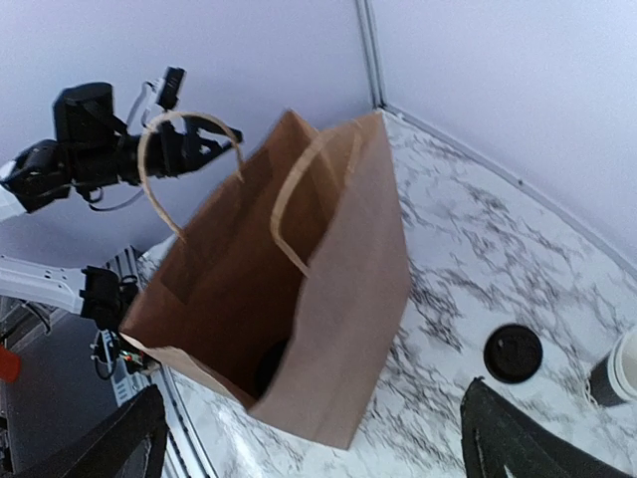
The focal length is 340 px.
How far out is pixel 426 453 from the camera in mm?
359

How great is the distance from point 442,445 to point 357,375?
0.176m

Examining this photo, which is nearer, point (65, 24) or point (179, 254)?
point (179, 254)

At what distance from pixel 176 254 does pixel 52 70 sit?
49.5 centimetres

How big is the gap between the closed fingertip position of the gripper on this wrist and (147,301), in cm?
18.4

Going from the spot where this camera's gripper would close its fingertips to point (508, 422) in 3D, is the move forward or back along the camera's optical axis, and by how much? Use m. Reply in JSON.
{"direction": "back", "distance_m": 0.026}

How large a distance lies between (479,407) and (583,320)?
0.488 meters

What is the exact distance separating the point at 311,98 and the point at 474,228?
481 millimetres

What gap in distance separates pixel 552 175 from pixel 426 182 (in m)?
0.252

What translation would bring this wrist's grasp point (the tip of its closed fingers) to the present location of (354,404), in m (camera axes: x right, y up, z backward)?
(0.049, -0.138, -0.260)

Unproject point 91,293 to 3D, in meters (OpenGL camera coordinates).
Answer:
(-0.351, -0.091, -0.468)

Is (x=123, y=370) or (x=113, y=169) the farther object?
(x=123, y=370)

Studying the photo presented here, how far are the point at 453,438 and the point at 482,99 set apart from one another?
58.8 cm

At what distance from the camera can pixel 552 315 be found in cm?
41.9

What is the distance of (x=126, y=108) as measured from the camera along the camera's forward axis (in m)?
0.560

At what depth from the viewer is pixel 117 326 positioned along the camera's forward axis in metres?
0.515

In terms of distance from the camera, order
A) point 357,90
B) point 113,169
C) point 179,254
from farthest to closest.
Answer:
1. point 357,90
2. point 113,169
3. point 179,254

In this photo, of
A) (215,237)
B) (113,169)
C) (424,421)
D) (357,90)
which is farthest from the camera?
(357,90)

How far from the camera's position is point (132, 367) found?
20.73 inches

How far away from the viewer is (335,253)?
0.225 m

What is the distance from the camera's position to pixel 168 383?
1.648 ft

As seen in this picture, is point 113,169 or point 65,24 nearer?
point 113,169

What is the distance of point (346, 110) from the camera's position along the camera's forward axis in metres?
0.855

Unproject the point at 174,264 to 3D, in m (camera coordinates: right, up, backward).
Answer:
(-0.106, -0.022, -0.254)

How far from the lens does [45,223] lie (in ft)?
1.910

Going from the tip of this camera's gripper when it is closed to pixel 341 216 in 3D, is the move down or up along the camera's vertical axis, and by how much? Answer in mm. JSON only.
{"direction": "up", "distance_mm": 65}

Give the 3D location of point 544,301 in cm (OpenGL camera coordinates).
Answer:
(35.9, -10.0, -43.6)
